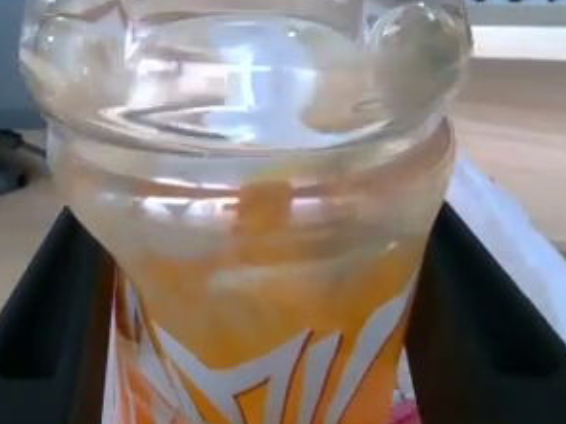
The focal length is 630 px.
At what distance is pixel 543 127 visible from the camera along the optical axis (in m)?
0.501

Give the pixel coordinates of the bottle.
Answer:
(258,252)

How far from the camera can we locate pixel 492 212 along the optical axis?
310 millimetres

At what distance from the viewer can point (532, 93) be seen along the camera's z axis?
0.492 metres

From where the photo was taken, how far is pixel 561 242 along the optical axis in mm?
532

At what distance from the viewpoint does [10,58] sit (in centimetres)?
45.4

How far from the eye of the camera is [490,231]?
313mm

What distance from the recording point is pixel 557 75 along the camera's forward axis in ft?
1.580
